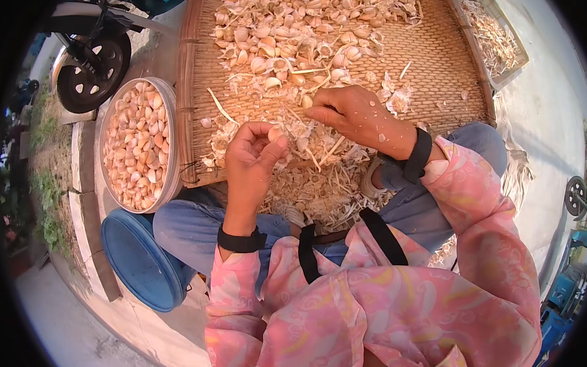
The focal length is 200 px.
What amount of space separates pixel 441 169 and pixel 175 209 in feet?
1.541

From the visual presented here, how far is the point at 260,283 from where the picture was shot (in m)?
0.377

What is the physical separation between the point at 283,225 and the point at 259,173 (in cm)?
32.6

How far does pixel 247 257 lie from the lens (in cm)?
25.6

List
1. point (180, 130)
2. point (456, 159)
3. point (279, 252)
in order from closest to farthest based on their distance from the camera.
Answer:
point (456, 159) < point (180, 130) < point (279, 252)

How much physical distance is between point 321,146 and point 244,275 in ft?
0.781

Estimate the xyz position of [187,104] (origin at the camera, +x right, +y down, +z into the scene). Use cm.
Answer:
(-18.4, -13.6, 29.0)

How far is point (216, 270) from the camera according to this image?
0.808 ft

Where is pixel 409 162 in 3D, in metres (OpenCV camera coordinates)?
(0.133, -0.024, 0.200)

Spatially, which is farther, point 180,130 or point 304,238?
point 304,238

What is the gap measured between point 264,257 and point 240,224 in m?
0.164

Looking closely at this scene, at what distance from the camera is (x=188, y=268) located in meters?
0.449

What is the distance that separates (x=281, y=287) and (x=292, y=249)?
8.0 centimetres

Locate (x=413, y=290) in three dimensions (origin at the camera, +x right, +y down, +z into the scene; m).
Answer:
(0.141, 0.128, 0.181)

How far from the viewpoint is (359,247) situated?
0.978ft

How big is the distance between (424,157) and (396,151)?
0.124ft

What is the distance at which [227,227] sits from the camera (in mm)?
239

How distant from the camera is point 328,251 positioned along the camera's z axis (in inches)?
13.42

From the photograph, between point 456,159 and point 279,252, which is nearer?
point 456,159

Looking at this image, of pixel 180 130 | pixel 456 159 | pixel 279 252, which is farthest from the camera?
pixel 279 252

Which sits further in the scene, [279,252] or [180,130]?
[279,252]

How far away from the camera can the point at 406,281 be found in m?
0.194

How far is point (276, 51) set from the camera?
1.033ft
